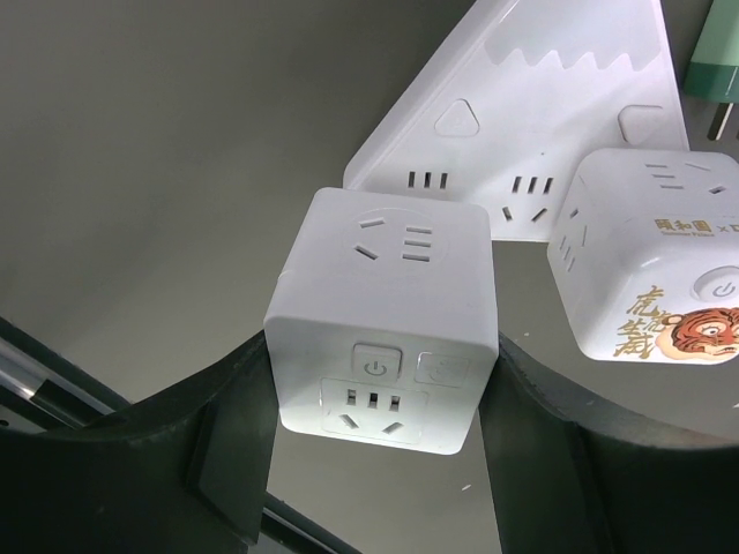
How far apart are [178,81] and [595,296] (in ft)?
0.62

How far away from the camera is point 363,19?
0.18m

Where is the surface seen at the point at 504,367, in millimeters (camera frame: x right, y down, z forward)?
(31, 21, 108)

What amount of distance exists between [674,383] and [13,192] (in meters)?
0.39

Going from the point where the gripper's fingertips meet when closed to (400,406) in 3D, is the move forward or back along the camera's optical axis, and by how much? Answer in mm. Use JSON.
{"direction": "back", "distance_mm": 22}

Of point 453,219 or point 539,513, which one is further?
point 453,219

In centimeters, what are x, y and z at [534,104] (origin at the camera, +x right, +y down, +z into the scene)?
(5.5, -6.1, 15.7)

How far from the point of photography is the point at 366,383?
0.399ft

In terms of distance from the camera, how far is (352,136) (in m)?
0.20

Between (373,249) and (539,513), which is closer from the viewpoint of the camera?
(539,513)

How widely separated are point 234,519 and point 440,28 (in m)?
0.18

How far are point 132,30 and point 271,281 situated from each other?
12.8cm

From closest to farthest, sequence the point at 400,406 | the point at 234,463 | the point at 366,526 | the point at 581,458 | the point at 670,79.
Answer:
the point at 581,458
the point at 234,463
the point at 400,406
the point at 670,79
the point at 366,526

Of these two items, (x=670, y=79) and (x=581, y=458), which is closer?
(x=581, y=458)

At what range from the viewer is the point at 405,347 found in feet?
0.37

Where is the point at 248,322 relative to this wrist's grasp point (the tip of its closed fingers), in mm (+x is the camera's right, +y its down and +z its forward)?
(-73, 7, 109)

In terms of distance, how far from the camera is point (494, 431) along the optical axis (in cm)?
11.7

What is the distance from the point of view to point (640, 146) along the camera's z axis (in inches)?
6.46

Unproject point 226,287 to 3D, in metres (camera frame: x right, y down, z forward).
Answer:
(-0.081, 0.006, 0.246)

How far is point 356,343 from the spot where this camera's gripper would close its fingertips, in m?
0.04

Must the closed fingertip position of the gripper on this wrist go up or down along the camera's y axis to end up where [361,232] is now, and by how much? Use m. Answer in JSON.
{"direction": "up", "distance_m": 0.033}

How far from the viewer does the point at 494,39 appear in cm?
14.4

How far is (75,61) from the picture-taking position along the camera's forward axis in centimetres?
19.0

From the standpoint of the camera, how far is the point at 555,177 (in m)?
0.18

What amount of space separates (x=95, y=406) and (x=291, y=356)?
0.25 meters

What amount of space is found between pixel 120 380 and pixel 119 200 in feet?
0.41

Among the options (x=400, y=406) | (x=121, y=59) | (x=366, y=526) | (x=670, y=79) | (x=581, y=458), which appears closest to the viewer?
(x=581, y=458)
